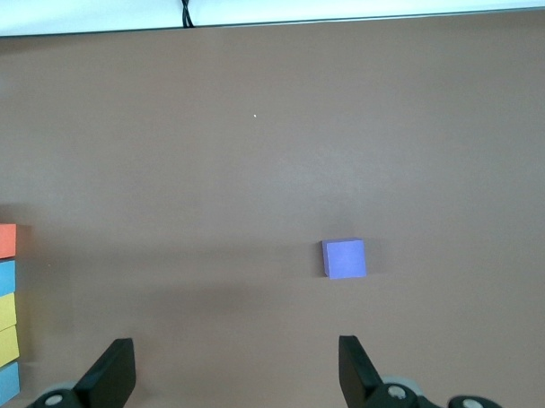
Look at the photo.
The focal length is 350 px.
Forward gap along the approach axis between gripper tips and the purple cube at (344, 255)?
394 mm
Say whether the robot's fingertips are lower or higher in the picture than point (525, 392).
higher
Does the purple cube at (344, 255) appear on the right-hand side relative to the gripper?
yes
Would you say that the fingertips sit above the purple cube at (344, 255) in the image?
no
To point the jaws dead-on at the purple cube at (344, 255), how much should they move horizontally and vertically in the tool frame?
right: 151 mm; down: 49 mm
